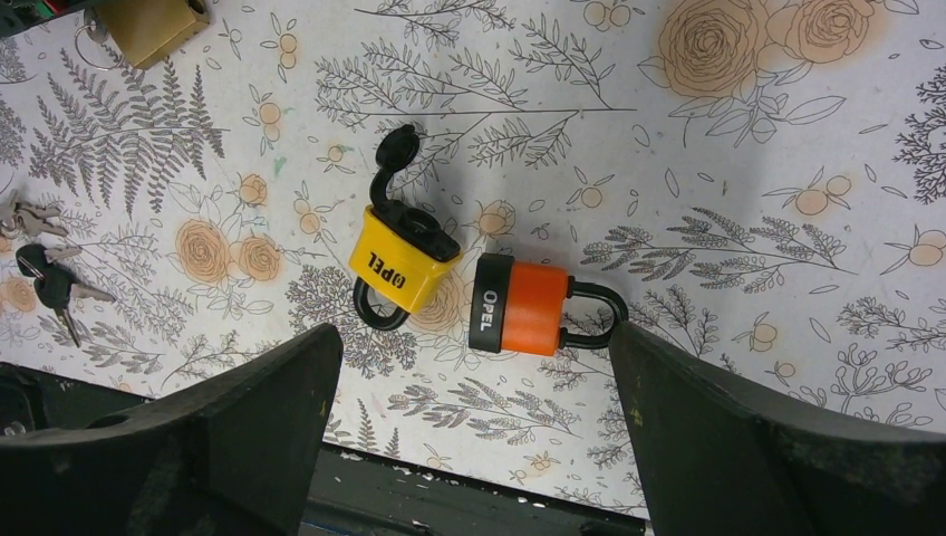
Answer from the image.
Question: Would the padlock at pixel x=523, y=290 go between two walls 30 millimetres apart? Answer in JSON.
Answer: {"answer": false}

Question: How far does the camera sit from the padlock at pixel x=523, y=290? Answer in millimeters. Answer in JSON.
Answer: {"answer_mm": 219}

Question: Give the true size of the padlock at pixel x=523, y=290 along its longest axis. Answer in millimeters. Answer in JSON.
Answer: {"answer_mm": 71}

